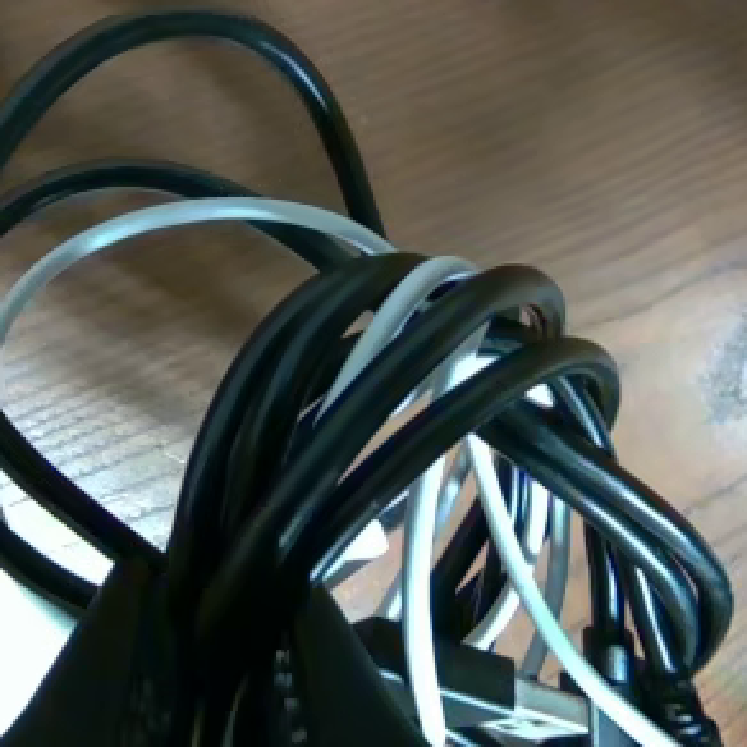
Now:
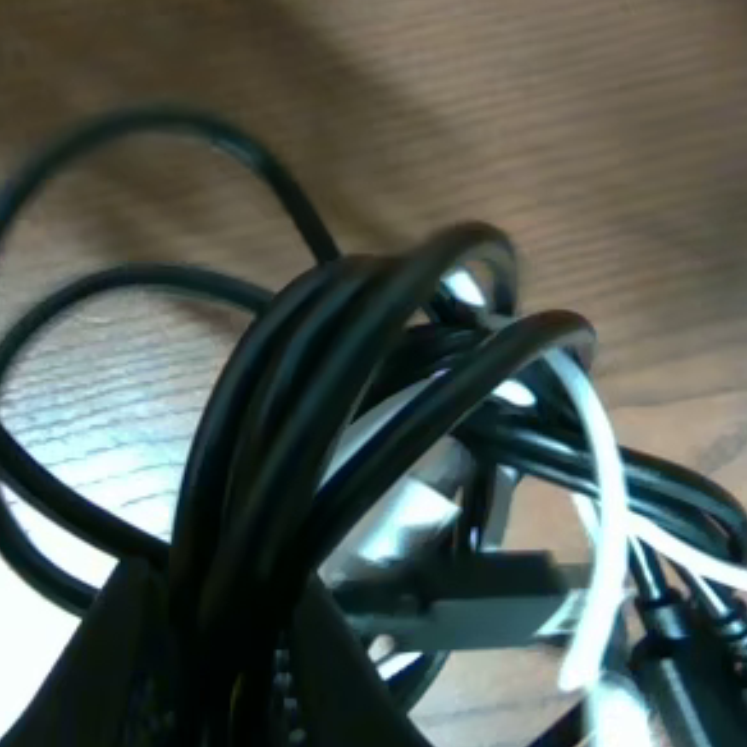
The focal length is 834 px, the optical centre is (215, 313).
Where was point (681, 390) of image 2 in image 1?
hidden
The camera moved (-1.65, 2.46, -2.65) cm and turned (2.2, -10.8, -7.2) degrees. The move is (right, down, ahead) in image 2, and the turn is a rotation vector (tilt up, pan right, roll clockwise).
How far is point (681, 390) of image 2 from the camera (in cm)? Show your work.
Same point in image 1: hidden, so can't triangulate
Estimated depth ≈ 25.7 cm
